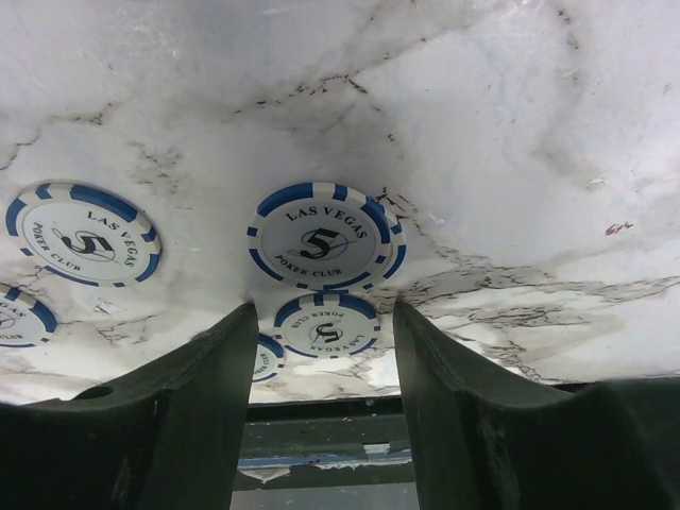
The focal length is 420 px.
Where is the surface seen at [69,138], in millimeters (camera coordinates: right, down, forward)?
(-65, -28, 98)

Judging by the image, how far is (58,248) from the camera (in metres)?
0.123

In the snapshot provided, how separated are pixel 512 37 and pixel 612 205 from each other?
0.061 m

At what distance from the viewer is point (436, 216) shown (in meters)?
0.118

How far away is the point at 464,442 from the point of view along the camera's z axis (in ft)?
0.197

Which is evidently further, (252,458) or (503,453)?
(252,458)

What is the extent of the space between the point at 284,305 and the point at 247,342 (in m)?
0.024

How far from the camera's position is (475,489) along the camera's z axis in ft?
0.207

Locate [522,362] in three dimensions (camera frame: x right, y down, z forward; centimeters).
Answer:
(8.0, 4.7, 18.5)

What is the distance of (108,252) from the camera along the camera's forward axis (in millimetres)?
125

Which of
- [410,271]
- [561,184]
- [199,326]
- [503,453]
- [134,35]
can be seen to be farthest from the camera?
[199,326]

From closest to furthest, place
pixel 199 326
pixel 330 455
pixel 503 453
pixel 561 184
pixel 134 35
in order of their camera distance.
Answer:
pixel 503 453
pixel 134 35
pixel 561 184
pixel 199 326
pixel 330 455

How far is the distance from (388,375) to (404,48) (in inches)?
5.67

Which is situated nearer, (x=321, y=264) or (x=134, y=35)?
(x=134, y=35)

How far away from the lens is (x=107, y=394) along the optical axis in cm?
7.2

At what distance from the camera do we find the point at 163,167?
0.342ft

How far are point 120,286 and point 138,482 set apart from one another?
88 millimetres

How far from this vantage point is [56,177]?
0.106m

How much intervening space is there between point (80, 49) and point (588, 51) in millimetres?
104

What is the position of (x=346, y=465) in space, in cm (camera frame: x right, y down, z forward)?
(0.3, 14.0, 27.8)

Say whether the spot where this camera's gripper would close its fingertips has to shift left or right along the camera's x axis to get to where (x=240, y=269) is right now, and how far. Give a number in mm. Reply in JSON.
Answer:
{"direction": "left", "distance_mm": 27}

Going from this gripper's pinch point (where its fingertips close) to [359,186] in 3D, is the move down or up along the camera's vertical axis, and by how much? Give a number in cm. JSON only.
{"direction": "up", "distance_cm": 3.8}

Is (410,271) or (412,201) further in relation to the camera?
(410,271)

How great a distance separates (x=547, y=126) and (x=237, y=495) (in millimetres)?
353

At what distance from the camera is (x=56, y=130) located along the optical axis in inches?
3.78

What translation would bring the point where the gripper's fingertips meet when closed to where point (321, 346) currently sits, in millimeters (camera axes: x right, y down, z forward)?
(-2, 16, 17)

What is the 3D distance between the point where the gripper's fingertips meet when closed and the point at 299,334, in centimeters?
1.8
